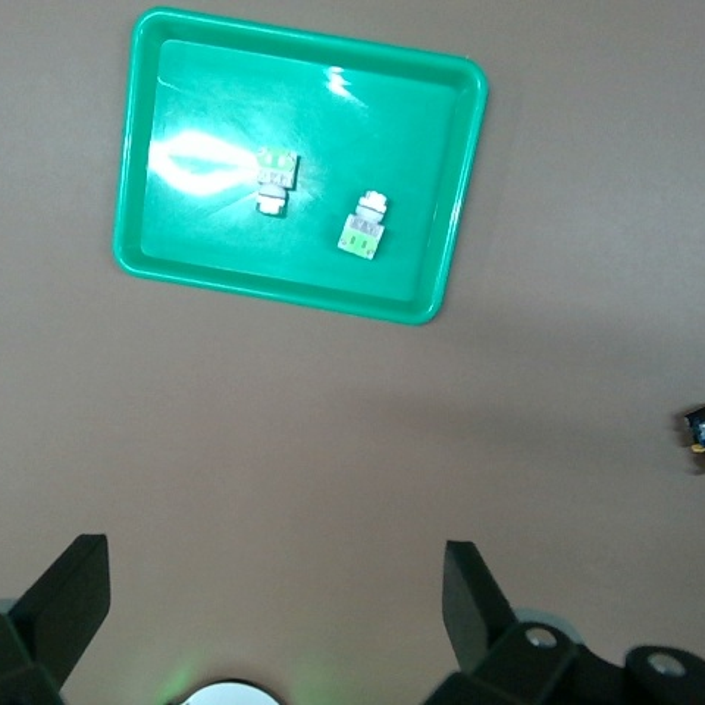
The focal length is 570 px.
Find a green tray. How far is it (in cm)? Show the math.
Pixel: (382, 118)
Opposite edges: (124, 138), (463, 195)
Apparent size = √((463 − 124)² + (195 − 138)²) = 344 px
Physical size ≈ 33.3 cm
Distance from the camera = focal length × physical size ÷ apparent size = 570 × 33.3 ÷ 344 = 55.2 cm
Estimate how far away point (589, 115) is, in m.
0.55
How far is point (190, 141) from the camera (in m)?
0.57
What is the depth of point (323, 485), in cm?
64.8
